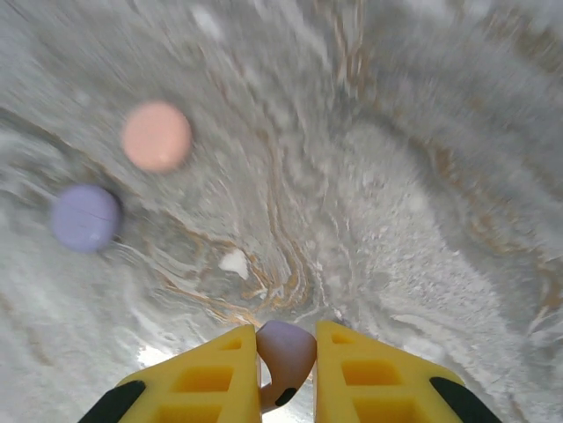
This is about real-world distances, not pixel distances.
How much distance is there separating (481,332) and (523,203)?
0.085m

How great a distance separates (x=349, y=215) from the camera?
229 millimetres

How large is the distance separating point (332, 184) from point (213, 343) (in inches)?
6.59

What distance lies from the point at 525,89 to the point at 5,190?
38.7 cm

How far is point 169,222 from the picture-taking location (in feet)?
0.818

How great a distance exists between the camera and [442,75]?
0.226 meters

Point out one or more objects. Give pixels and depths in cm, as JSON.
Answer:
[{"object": "small earbud", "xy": [283, 352], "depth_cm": 8.4}, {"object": "round pink case", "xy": [157, 136], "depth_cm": 23.4}, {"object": "round lilac case", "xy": [84, 218], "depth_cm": 23.8}, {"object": "grey veined marble table", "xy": [422, 176], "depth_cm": 22.3}]

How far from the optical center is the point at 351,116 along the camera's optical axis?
23.3 centimetres

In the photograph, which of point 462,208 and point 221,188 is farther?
point 221,188

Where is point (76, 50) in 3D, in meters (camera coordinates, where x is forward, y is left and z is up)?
(0.273, 0.165, 0.129)

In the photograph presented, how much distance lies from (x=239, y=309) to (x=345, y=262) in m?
0.079

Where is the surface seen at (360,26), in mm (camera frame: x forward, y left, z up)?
(237, -54, 128)

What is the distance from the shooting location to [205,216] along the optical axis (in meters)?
0.245

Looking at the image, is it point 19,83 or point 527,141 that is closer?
point 527,141

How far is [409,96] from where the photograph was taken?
22.8 cm

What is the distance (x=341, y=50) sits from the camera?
23.8cm

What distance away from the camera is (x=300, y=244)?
0.764 feet

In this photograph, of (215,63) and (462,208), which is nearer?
(462,208)
